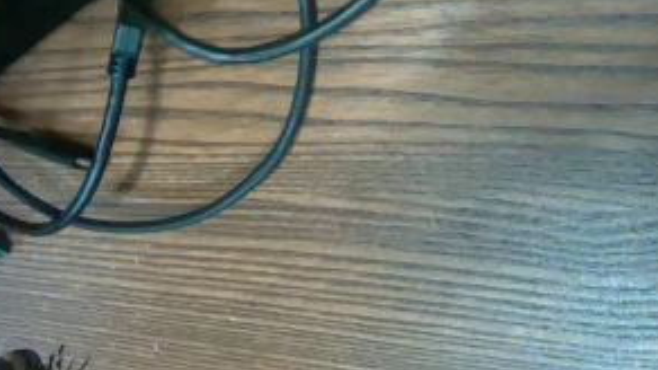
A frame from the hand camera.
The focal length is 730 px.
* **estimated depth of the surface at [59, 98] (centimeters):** 26.2
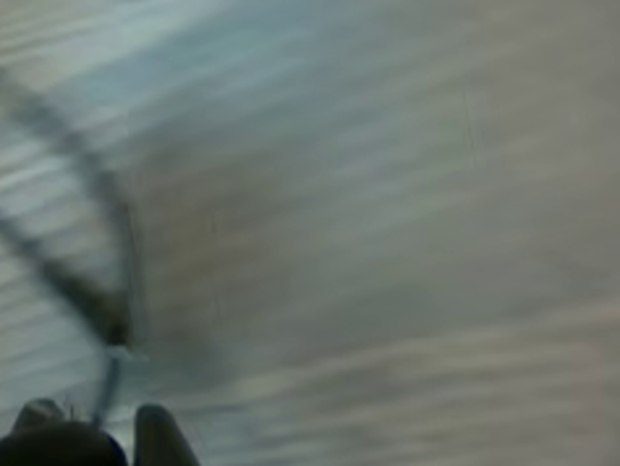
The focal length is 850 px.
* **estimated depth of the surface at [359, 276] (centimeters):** 28.8
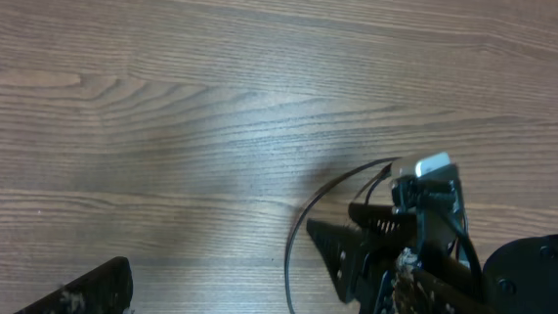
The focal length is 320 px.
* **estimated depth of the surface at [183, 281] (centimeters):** 34.8
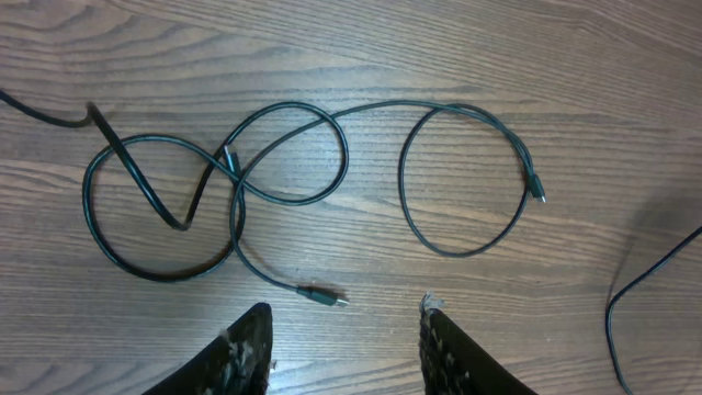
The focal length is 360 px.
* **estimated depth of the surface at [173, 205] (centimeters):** 29.5
